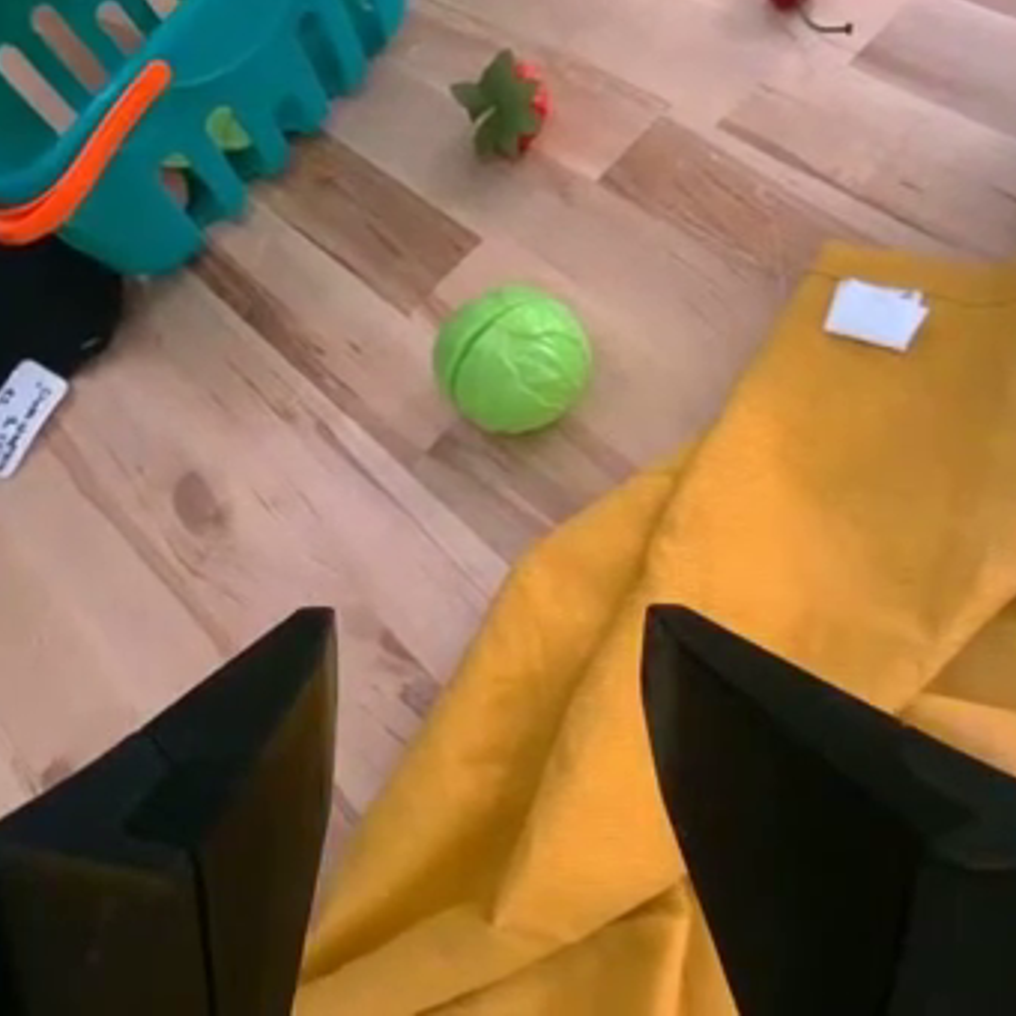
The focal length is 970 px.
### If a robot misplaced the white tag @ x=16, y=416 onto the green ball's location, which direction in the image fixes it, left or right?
left

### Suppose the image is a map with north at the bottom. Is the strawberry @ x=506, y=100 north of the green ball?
no

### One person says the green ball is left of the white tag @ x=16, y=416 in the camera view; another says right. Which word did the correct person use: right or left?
right

